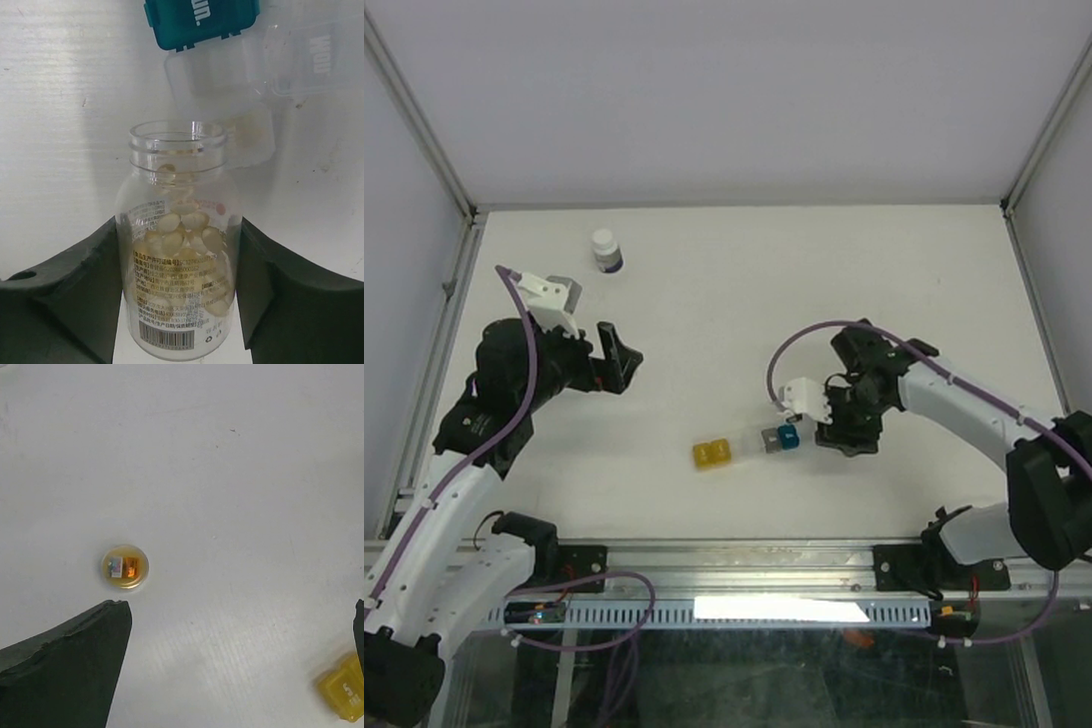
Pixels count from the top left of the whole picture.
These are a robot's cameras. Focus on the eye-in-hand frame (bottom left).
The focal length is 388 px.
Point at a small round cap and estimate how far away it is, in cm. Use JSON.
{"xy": [124, 567], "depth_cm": 32.3}
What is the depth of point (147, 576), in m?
0.339
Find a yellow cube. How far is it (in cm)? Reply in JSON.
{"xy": [346, 687], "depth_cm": 33.6}
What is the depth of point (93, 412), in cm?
36.8
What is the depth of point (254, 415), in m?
0.416
